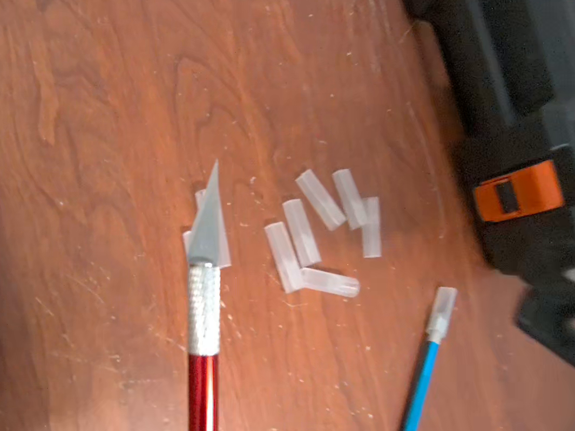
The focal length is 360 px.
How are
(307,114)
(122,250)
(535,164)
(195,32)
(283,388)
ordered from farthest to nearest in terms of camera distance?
(535,164)
(307,114)
(195,32)
(283,388)
(122,250)

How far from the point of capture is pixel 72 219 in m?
0.154

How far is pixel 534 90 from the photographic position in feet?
1.253

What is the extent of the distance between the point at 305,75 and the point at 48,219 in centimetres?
20.9

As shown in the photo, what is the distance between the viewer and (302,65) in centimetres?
29.1

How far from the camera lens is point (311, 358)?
0.230 meters

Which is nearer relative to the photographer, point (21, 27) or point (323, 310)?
point (21, 27)

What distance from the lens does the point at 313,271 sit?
0.788 ft

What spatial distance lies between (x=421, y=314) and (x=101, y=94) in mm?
278

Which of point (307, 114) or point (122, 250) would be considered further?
point (307, 114)

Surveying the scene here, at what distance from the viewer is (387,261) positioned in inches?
11.94

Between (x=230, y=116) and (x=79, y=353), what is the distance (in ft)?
0.514

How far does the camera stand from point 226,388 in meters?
0.186

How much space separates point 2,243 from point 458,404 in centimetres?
35.2

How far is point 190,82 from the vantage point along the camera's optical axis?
0.220m

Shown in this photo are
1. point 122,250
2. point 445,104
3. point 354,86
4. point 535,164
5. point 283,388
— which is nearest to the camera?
point 122,250

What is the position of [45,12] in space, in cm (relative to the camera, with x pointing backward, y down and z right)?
(-17.1, -9.4, -11.9)

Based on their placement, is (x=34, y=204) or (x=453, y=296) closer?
(x=34, y=204)

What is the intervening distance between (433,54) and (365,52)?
0.115 metres

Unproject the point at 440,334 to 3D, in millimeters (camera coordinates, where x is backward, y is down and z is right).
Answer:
(-312, 90, 116)

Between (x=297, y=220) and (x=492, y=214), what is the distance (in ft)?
0.719

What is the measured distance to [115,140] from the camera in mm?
179

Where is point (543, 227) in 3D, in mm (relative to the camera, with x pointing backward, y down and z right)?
(-359, 13, 206)
